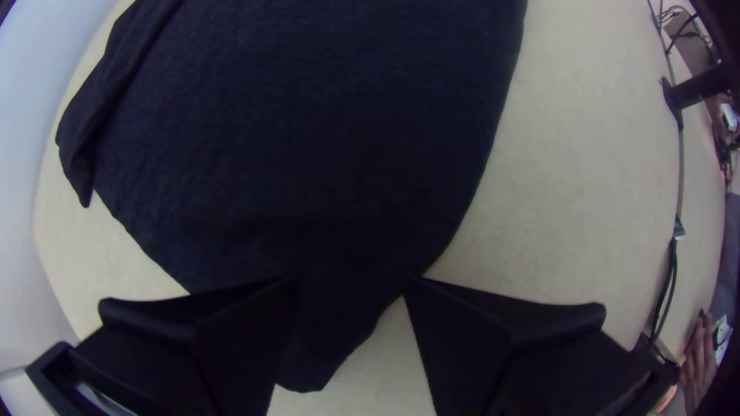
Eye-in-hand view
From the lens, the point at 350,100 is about 5 inches away.
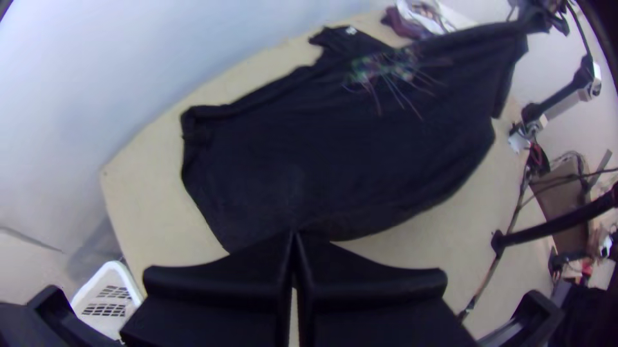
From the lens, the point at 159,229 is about 14 inches away.
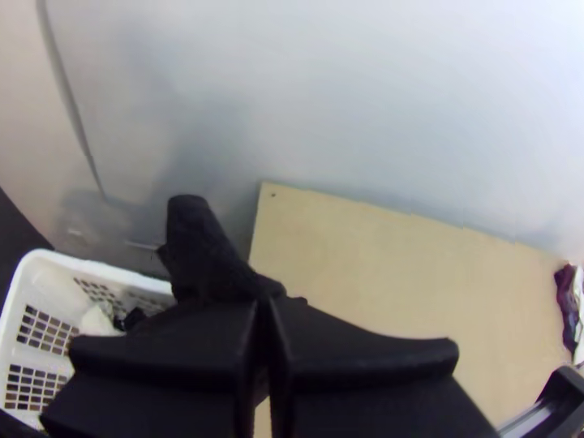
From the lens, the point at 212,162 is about 20 inches away.
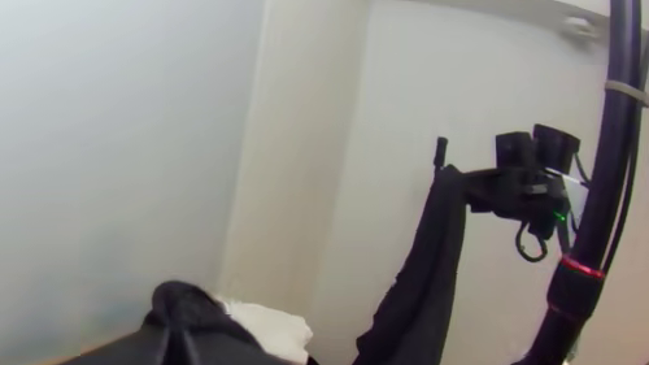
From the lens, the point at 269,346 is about 34 inches away.
